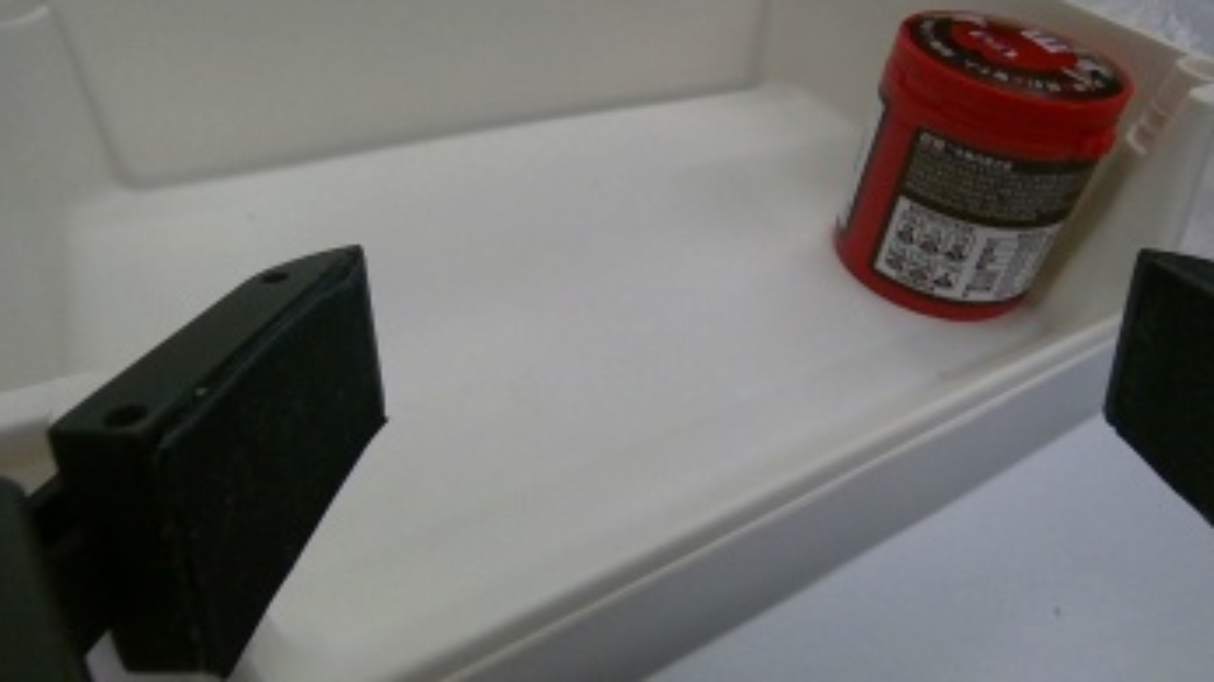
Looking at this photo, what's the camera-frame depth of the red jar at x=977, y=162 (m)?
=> The camera is 0.200 m from the red jar at x=977, y=162.
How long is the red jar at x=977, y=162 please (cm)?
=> I'd put the red jar at x=977, y=162 at 8.6 cm.
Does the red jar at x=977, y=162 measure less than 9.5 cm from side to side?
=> Yes
